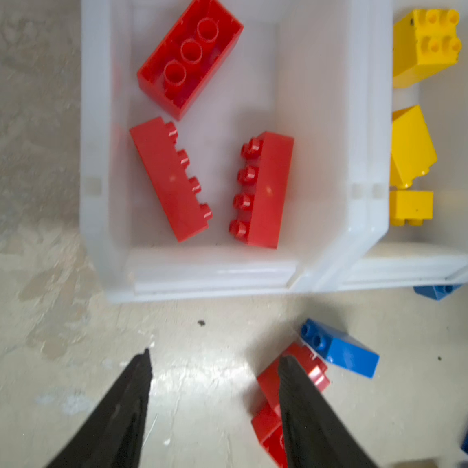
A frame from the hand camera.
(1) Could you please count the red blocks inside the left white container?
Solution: There are three red blocks inside the left white container.
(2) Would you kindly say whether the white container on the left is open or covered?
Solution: It is open.
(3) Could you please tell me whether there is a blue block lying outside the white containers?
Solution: Yes, there is.
(4) relative position of the spot near (92, 148) wrt fingertips in gripper coords
Use a full sentence.
Solution: The gripper-frame move from the fingertips to the spot near (92, 148) is 45 mm to the left, 63 mm up and 41 mm forward.
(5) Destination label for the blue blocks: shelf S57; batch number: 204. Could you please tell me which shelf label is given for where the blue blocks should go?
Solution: The blue blocks should go to shelf S57.
